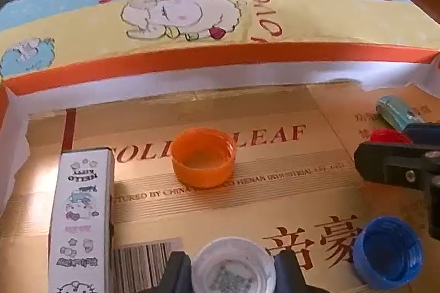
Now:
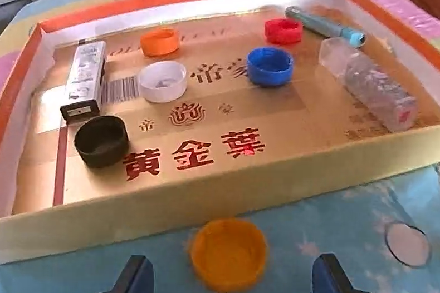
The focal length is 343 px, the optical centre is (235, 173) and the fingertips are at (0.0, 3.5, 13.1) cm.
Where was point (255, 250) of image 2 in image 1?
out of view
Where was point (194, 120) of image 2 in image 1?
out of view
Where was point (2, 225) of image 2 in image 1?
out of view
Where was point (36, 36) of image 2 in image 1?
[0, 102]
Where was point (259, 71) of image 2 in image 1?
[375, 274]
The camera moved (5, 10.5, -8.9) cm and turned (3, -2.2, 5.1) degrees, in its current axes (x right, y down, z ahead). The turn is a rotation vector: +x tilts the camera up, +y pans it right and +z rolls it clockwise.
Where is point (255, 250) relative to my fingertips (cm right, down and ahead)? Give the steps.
Match in image 1: out of view, so can't triangulate
Depth by eye ~ 13.5 cm
Right of the camera = (x - centre x) * depth / focal length = (255 - 235) * 13.5 / 343 = 0.8 cm
Down from the camera = (y - centre y) * depth / focal length = (250 - 173) * 13.5 / 343 = 3.0 cm
Offset = (right, down, depth) - fingertips = (0.8, 3.0, 13.5) - (0.0, 3.5, 13.1) = (0.8, -0.5, 0.4) cm
If I closed now, would that point be between the fingertips? maybe
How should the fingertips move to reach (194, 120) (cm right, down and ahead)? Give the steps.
Match in image 1: out of view, so can't triangulate
Depth by eye ~ 19.6 cm
Right of the camera = (x - centre x) * depth / focal length = (194 - 235) * 19.6 / 343 = -2.3 cm
Down from the camera = (y - centre y) * depth / focal length = (120 - 173) * 19.6 / 343 = -3.0 cm
Offset = (right, down, depth) - fingertips = (-2.3, -3.0, 19.6) - (0.0, 3.5, 13.1) = (-2.3, -6.5, 6.5) cm
If I closed now, would that point be between the fingertips? no
